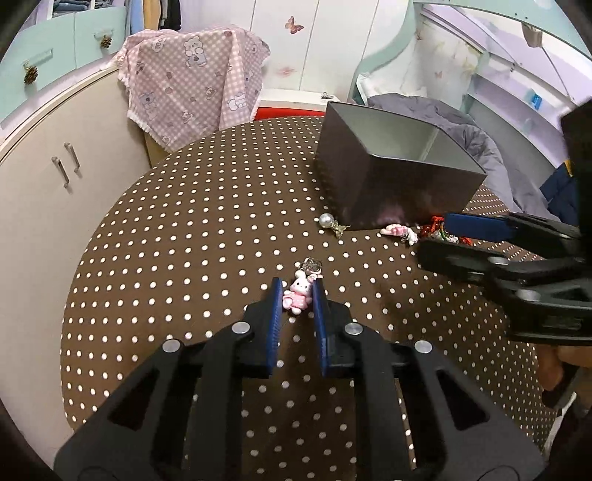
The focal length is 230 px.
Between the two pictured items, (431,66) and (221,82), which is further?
(431,66)

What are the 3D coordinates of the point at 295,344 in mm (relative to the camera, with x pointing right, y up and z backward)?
(-1, -62, -112)

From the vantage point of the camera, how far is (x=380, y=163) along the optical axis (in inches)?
5.01

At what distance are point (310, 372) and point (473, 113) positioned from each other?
7.923ft

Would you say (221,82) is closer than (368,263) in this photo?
No

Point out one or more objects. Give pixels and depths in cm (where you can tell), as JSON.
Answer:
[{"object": "pink bunny charm", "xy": [297, 296], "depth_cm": 12.7}, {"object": "pink checked cloth", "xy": [192, 78], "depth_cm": 66.1}, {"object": "grey metal box", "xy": [389, 185], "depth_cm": 14.3}, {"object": "pearl charm", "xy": [328, 221], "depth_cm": 16.7}, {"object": "beige cabinet", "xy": [56, 178]}]

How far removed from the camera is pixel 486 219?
131mm

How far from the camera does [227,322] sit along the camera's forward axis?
0.115 m

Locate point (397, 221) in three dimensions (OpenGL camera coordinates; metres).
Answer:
(0.084, 0.006, -0.178)

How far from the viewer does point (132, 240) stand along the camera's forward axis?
0.444 feet

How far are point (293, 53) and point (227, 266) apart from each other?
160.0 cm

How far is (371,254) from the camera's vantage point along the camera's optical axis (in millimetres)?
162

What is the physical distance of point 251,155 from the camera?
8.68 inches

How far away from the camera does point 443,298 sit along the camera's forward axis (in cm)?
14.3

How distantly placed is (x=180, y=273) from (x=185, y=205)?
6.2 centimetres

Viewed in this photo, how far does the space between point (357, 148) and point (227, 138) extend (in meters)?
0.164

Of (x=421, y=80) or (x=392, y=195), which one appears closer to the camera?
(x=392, y=195)

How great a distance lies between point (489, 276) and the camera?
7.1 centimetres
